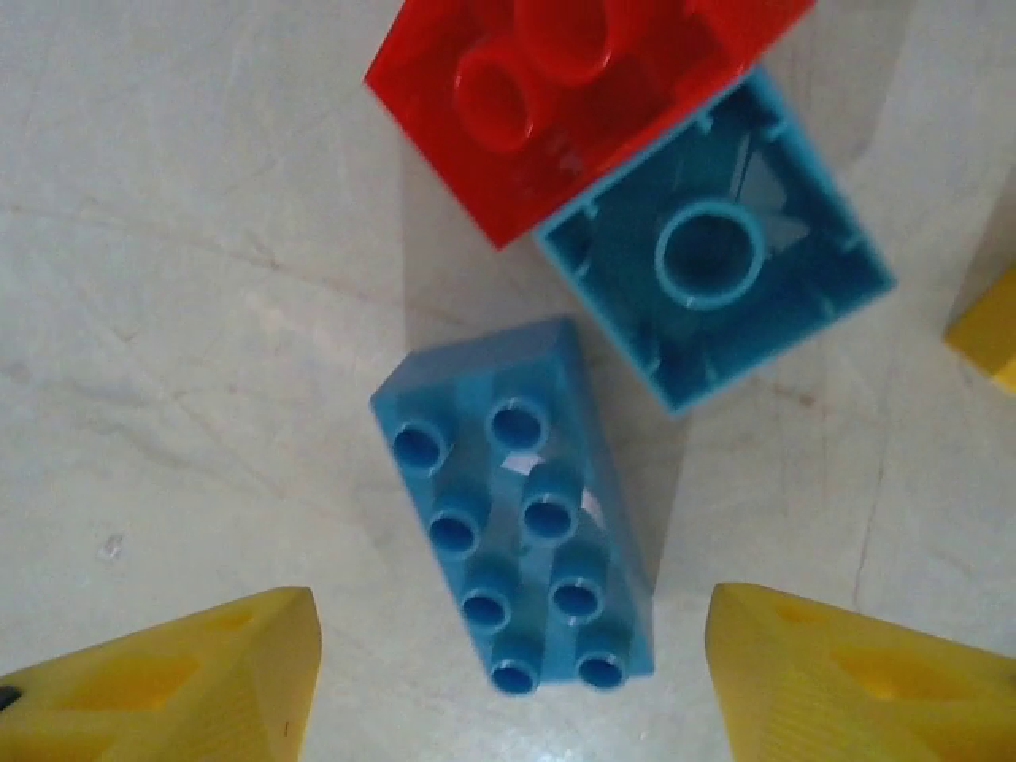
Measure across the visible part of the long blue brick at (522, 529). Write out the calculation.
Actual size: about 6.4 cm
Opposite edges: (465, 342), (568, 681)
Size in pixels = sqrt((568 - 465)^2 + (681 - 342)^2) = 354 px
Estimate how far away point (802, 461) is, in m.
0.109
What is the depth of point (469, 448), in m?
0.098
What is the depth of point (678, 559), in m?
0.122
